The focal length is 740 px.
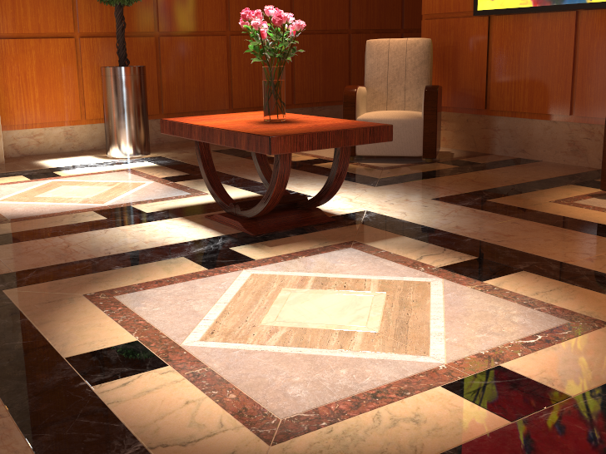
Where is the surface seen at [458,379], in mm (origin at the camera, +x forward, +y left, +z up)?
(2109, -434, -427)

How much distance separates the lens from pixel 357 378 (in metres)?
2.11

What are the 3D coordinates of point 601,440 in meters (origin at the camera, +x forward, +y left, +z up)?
(1.79, -0.70, -0.50)

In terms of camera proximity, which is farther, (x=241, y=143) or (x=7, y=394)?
(x=241, y=143)

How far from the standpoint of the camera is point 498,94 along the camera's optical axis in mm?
6049

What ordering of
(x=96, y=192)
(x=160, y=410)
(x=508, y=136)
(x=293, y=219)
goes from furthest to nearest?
(x=508, y=136)
(x=96, y=192)
(x=293, y=219)
(x=160, y=410)

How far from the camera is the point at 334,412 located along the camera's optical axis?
6.30 ft

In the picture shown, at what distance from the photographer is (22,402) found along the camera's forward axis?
1.97 m

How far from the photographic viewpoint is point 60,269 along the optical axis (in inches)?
124

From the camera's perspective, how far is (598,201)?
437cm

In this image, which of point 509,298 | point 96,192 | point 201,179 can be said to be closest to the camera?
point 509,298

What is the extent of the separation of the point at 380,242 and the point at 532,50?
2955mm

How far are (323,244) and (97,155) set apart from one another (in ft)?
12.1

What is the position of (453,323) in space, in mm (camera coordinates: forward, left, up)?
(2522, -503, -322)

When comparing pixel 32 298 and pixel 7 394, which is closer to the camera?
pixel 7 394

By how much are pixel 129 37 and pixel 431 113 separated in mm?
3065

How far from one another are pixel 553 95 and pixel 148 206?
319 centimetres

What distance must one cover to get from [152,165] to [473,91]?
275cm

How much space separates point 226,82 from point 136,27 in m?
1.13

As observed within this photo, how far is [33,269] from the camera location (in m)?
3.15

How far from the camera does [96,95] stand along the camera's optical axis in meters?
6.84

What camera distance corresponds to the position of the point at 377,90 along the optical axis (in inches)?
243

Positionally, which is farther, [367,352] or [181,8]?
[181,8]
